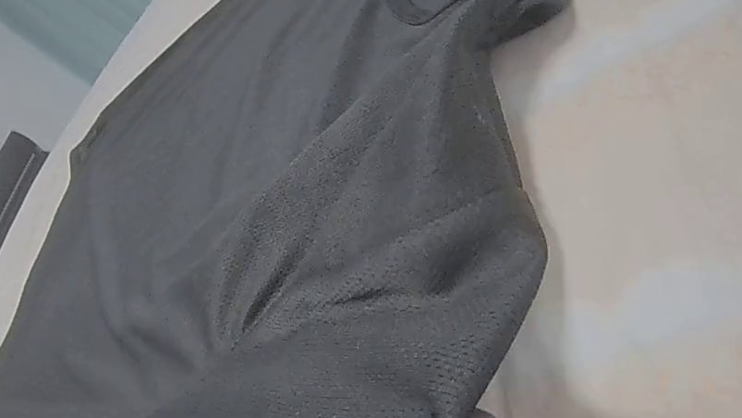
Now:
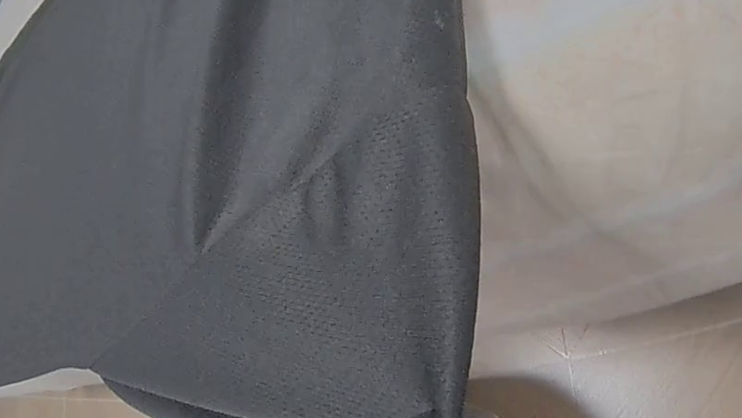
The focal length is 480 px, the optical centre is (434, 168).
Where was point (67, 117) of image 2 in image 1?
[135, 246]
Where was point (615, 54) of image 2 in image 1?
out of view
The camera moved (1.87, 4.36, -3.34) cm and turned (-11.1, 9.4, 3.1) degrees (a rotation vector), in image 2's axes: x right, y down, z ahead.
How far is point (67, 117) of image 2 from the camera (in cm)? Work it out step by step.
Same point in image 1: (135, 246)
Lens distortion: too large to triangulate
Depth ≈ 27.2 cm
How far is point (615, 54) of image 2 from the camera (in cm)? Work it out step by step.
Same point in image 1: out of view, so can't triangulate
Depth ≈ 12.2 cm
